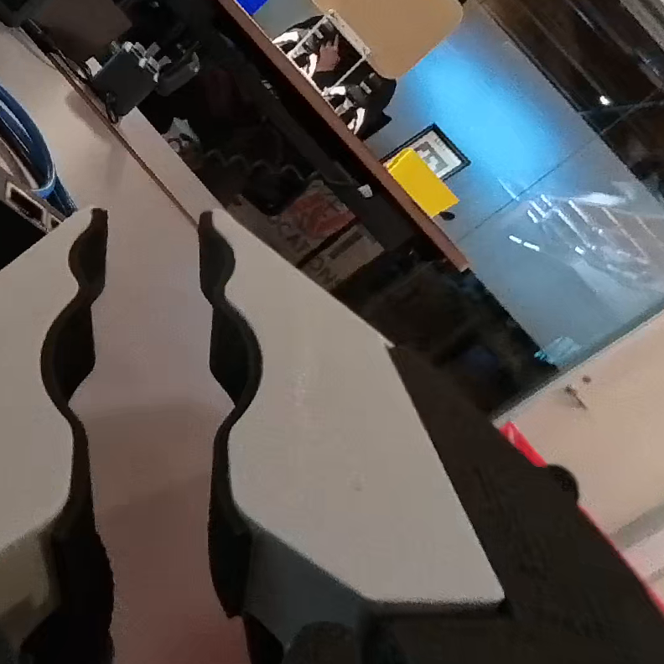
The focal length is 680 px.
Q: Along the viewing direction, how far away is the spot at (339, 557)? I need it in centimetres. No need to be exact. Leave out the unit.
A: 7
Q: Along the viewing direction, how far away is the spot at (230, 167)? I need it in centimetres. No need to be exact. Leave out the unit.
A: 179
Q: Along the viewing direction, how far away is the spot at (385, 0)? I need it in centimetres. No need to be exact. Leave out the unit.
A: 168
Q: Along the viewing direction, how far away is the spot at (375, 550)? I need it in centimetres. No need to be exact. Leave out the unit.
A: 7
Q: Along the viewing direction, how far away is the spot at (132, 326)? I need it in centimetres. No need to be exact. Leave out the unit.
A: 33
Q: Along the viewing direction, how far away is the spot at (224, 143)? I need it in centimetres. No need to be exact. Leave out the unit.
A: 179
